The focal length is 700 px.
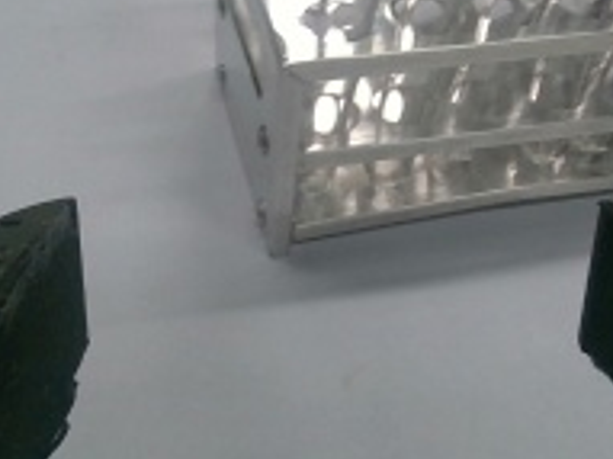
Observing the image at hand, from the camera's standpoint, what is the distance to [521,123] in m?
0.20

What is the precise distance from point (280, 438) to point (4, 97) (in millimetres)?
173

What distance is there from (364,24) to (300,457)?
0.11 metres

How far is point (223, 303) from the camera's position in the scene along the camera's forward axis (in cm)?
20.5

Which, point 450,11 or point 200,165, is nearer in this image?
point 450,11

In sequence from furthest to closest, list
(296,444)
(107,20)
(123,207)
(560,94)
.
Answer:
1. (107,20)
2. (123,207)
3. (560,94)
4. (296,444)

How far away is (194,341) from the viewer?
0.641 ft

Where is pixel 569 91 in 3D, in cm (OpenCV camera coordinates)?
(7.5, -4.0, 20.5)

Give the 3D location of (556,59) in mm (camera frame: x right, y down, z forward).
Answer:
(69, -48, 199)

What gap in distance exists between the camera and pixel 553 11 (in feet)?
0.62

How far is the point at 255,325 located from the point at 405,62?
0.275 feet

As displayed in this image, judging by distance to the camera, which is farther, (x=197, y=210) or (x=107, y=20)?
(x=107, y=20)

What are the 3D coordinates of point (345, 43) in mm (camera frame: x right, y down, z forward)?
(9, -45, 171)

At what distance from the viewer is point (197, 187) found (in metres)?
0.24

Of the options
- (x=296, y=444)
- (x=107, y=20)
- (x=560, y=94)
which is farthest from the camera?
(x=107, y=20)

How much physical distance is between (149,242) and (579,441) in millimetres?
135

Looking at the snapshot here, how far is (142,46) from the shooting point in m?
0.29

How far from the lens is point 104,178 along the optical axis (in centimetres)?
23.6

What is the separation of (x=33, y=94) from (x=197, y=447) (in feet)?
0.53

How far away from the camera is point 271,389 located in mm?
188

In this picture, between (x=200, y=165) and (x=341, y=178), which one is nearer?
(x=341, y=178)

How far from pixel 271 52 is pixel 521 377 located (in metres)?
0.11

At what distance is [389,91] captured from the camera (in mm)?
192
